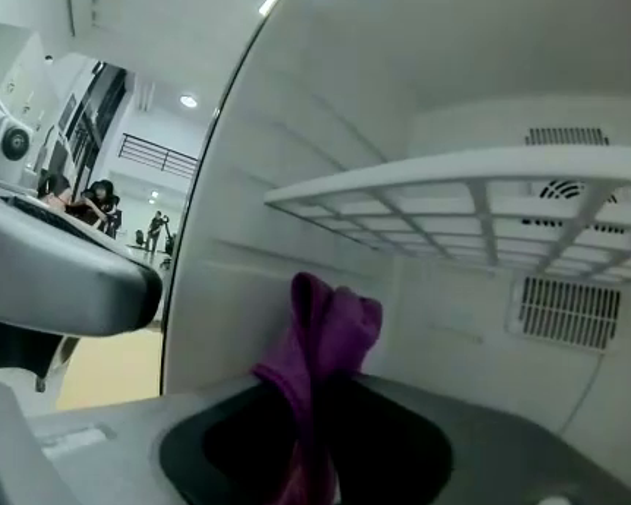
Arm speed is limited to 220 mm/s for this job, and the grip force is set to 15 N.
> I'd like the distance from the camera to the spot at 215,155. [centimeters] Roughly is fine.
~11 centimeters.
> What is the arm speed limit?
220 mm/s
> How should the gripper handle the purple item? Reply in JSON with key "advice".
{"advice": "Keep a firm pinch on the fabric and move it slowly so it doesn't snag on the shelf."}
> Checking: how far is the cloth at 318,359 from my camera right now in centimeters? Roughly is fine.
~9 centimeters.
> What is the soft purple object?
A cloth
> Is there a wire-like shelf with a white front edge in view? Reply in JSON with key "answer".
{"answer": "yes"}
